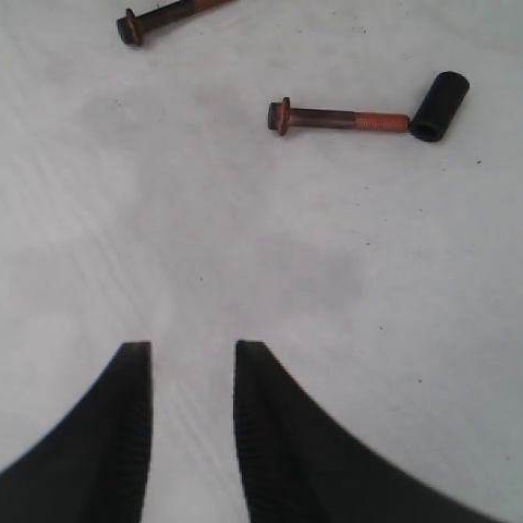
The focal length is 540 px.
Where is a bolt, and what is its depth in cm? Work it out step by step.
Location: (284, 117)
Opposite edges: (268, 117), (392, 113)
Size in pixels = √((392 − 268)² + (117 − 113)²) = 124 px
True size ≈ 6.5 cm
Depth = focal length × true size ÷ size in pixels = 540 × 6.5 ÷ 124 = 28.3 cm
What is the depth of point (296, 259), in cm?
27.5
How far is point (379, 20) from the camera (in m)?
0.304
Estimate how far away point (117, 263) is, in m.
0.279
